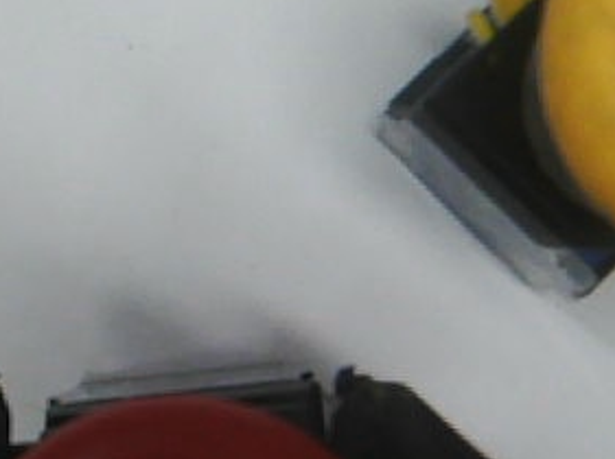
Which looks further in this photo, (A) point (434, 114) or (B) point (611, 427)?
(B) point (611, 427)

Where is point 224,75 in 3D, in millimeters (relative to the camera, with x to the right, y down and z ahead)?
(-13, -23, 164)

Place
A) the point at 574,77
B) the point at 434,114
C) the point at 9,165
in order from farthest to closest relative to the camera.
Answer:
the point at 9,165 > the point at 434,114 > the point at 574,77

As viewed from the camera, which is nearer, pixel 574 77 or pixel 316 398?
pixel 574 77

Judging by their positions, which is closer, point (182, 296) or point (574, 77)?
point (574, 77)

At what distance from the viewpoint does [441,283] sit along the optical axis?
0.166 metres

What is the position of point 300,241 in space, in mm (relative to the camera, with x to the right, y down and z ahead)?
(-1, 2, 164)

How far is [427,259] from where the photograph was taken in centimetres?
16.6

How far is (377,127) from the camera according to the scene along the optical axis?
0.162 metres

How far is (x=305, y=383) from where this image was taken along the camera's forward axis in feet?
0.405

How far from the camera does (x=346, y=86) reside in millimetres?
166

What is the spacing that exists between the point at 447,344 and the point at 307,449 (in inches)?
3.13

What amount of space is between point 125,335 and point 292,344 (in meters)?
0.025

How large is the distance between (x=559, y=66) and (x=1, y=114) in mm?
94

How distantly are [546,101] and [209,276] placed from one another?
0.077m

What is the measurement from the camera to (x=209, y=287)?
0.162m

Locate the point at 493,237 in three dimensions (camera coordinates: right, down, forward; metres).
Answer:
(0.026, 0.001, 0.159)

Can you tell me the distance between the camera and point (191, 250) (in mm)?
162

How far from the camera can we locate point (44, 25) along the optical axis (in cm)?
16.0

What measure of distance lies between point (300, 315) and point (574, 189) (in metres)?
0.068

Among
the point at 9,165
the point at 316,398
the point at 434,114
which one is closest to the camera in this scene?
the point at 316,398

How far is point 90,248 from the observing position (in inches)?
6.31

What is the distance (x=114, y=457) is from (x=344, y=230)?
0.083 m
